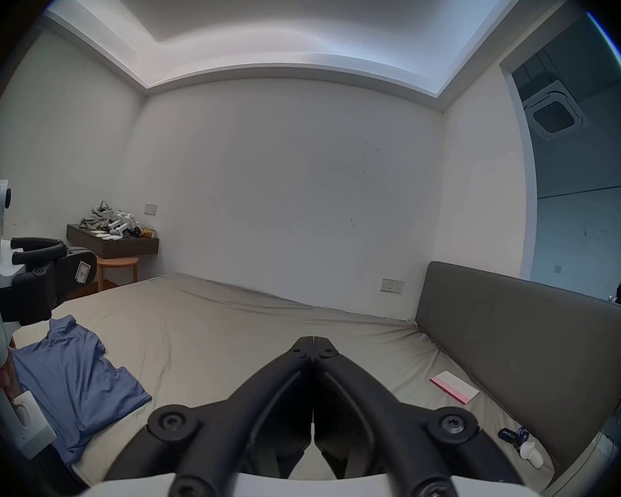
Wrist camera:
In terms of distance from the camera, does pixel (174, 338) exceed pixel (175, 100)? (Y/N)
N
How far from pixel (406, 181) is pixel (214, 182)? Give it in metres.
approx. 1.50 metres
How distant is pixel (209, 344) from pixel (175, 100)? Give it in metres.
approx. 2.31 metres
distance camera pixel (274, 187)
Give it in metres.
approx. 1.44 metres
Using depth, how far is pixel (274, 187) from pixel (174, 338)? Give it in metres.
approx. 1.16 metres
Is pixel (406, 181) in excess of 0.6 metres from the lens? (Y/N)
Y
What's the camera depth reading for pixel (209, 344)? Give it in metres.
approx. 0.70 metres
